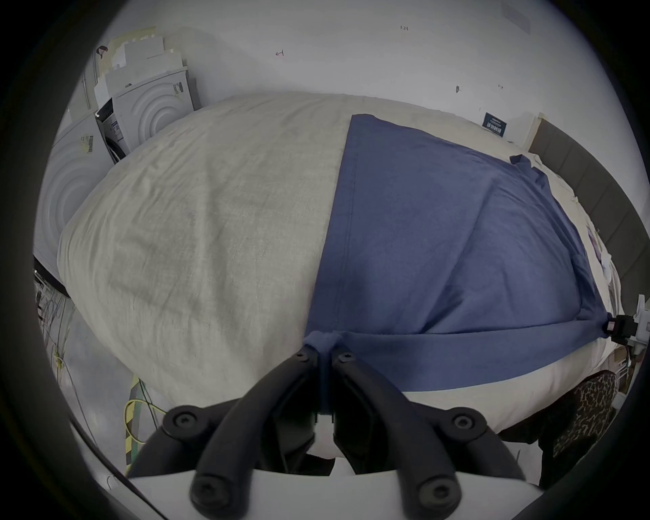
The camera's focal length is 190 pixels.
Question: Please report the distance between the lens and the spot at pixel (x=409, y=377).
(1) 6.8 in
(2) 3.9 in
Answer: 2

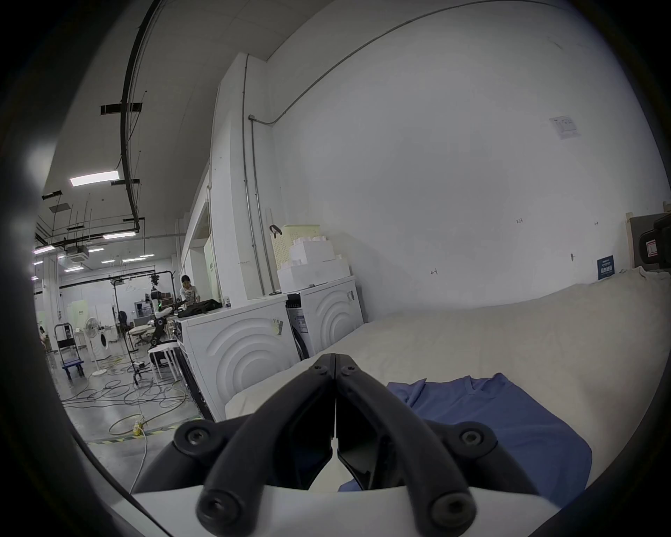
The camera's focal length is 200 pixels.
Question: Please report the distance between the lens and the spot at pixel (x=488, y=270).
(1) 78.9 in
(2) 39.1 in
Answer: 2

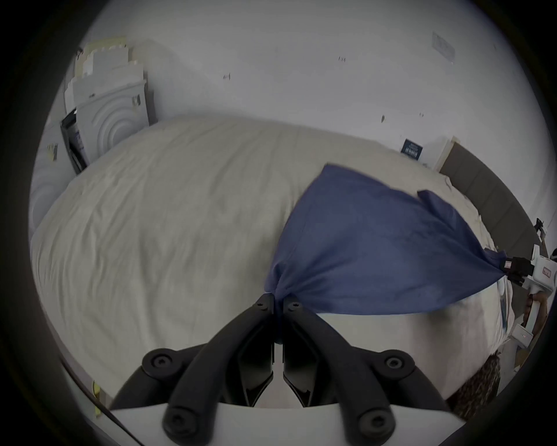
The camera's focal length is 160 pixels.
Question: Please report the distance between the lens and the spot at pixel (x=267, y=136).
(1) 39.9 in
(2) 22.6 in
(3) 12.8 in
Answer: 2

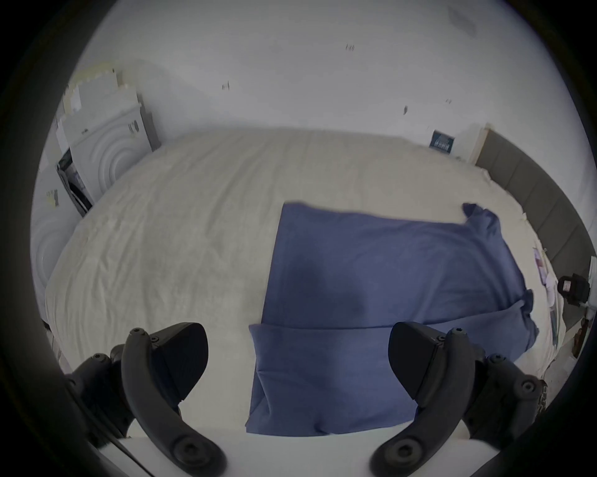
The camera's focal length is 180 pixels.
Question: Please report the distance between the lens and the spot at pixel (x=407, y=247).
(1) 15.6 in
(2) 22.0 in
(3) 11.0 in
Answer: 3

